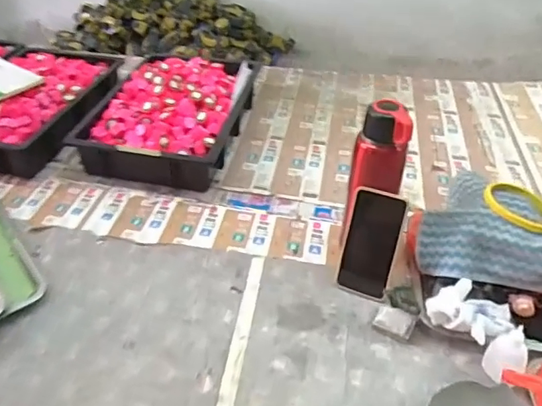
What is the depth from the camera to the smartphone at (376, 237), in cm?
74.6
